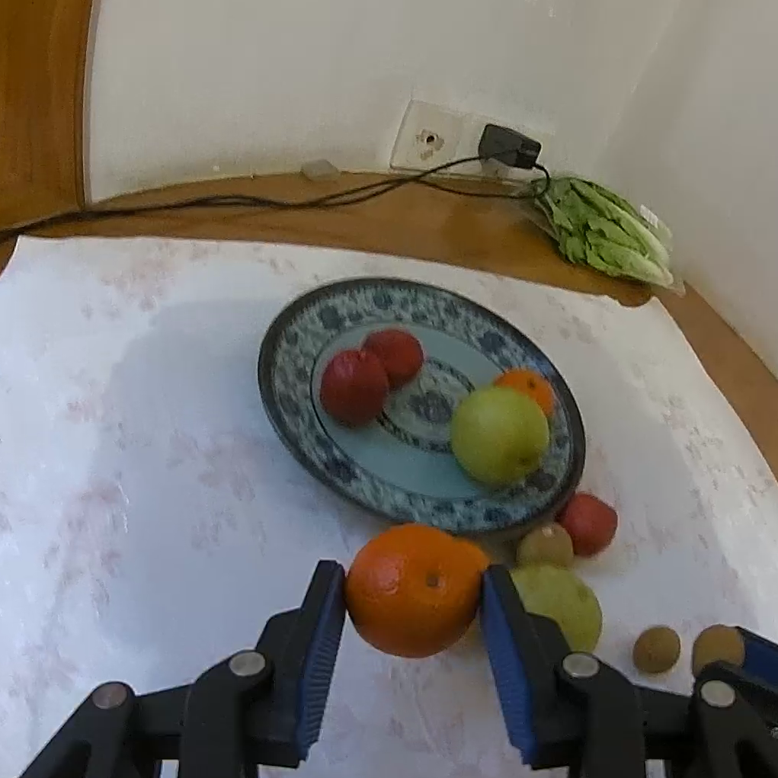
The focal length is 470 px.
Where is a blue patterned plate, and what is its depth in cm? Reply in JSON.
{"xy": [395, 466], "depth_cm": 21.3}
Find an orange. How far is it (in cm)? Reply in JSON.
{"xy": [412, 583], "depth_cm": 10.6}
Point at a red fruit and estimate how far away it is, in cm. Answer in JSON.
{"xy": [353, 380], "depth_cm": 20.0}
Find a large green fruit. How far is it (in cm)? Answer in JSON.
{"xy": [497, 432], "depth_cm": 19.2}
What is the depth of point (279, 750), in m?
0.065
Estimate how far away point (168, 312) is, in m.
0.235
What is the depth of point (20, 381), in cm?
17.6
